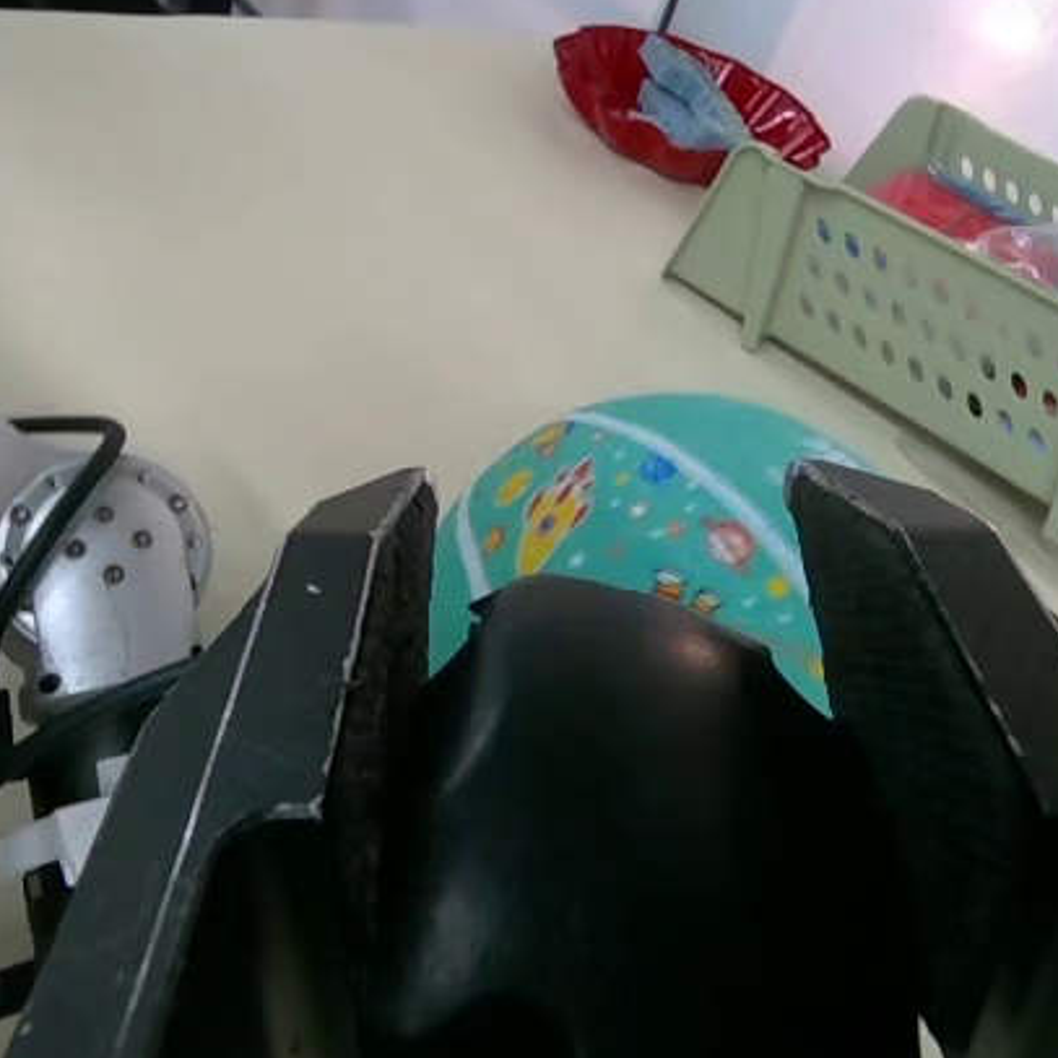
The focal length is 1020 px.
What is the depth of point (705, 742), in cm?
7.3
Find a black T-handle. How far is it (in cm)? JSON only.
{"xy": [640, 833], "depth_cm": 6.7}
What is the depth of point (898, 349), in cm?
56.8
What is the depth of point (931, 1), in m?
0.829
